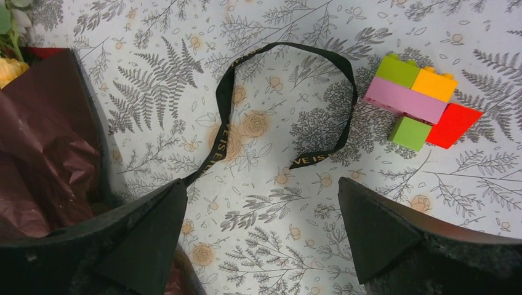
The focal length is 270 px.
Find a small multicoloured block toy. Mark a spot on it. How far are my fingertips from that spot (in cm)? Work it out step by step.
Where the fingertips would meet: pixel (262, 183), depth ≈ 14.9 cm
Small multicoloured block toy: pixel (408, 90), depth ≈ 22.8 cm
Ahead = object depth - fingertip depth = 22.8 - 14.9 = 7.9 cm
Right of the fingertips ≈ 12.6 cm
Down from the fingertips ≈ -7.0 cm
Total distance = √(ahead² + right² + down²) = √(7.9² + 12.6² + (-7.0)²) = 16.4 cm
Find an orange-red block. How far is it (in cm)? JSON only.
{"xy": [459, 117], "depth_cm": 22.3}
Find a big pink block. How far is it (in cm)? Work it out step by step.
Location: (390, 96)
Edge pixels: (368, 88), (440, 115)
Apparent size = √((440 - 368)² + (115 - 88)²) = 77 px
True size ≈ 6.3 cm
Depth = focal length · true size / apparent size = 270 · 6.3 / 77 = 22.1 cm
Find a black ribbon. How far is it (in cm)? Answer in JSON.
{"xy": [310, 158], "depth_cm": 27.5}
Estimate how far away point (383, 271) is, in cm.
9.4
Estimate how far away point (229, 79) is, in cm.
30.0
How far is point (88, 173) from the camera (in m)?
0.296
